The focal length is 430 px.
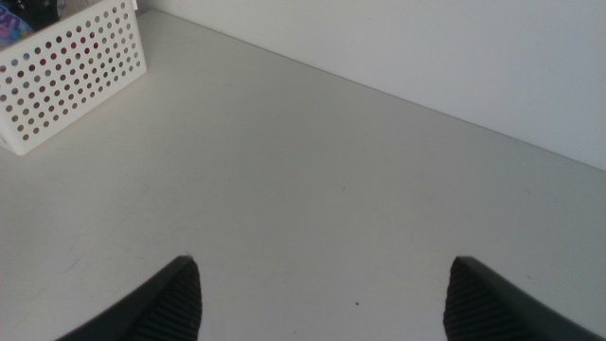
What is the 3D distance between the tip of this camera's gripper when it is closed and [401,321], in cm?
34.4

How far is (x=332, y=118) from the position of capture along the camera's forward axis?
0.645 meters

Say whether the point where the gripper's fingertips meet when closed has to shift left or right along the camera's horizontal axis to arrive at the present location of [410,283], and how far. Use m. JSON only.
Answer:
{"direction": "right", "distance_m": 0.108}

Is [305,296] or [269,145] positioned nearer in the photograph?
[305,296]

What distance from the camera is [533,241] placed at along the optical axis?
49.1 cm

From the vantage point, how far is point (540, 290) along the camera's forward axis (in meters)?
0.448

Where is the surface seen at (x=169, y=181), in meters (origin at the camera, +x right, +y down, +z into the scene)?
(-0.174, 0.015, 0.559)

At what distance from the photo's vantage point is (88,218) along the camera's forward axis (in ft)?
1.699

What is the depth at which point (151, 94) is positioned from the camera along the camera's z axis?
68.7 centimetres

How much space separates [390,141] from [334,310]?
0.268 metres

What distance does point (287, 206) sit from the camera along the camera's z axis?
1.741 feet

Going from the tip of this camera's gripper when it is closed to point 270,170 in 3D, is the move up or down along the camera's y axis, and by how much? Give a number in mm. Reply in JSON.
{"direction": "up", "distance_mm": 30}

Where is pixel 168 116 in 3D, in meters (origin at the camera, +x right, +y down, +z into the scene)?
(-0.204, -0.081, 0.650)

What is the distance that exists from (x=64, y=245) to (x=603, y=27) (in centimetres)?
64.8

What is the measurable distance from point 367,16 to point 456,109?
0.622ft

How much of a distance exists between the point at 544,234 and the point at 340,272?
0.797ft

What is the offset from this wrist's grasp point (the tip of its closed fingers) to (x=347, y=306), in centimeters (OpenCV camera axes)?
(4.0, 10.8, 32.1)

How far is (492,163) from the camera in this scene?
576mm

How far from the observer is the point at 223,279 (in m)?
0.462

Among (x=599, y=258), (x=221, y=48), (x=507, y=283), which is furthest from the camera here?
(x=221, y=48)

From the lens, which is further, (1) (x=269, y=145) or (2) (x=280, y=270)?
(1) (x=269, y=145)

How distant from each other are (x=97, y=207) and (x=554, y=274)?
0.530 m

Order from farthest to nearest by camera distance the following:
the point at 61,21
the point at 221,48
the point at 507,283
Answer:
the point at 221,48
the point at 61,21
the point at 507,283

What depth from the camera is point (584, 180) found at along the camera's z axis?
554mm

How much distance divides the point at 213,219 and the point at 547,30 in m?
0.452

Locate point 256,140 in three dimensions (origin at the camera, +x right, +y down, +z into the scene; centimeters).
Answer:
(-6.7, -4.1, 61.2)

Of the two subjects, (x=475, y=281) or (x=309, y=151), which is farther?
(x=309, y=151)
